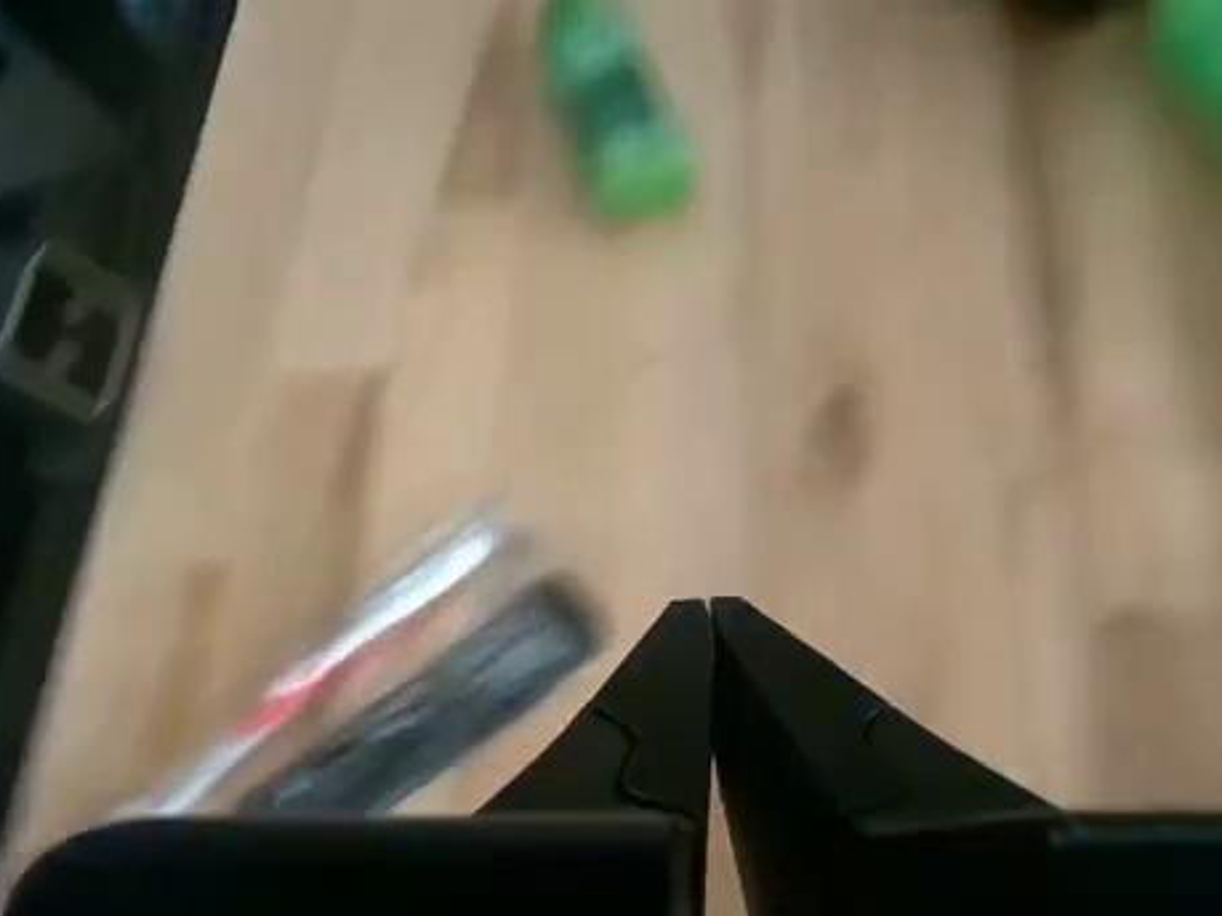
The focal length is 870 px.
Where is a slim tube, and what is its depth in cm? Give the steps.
Pixel: (395, 698)
Opposite edges: (398, 684), (457, 766)
Size in the image = sqrt((457 - 398)**2 + (766 - 684)**2) = 101 px
True size ~ 3.1 cm
Depth = focal length * true size / size in the image = 870 * 3.1 / 101 = 26.7 cm
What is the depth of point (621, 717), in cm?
7.2
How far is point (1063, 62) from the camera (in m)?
0.336
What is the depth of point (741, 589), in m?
0.275
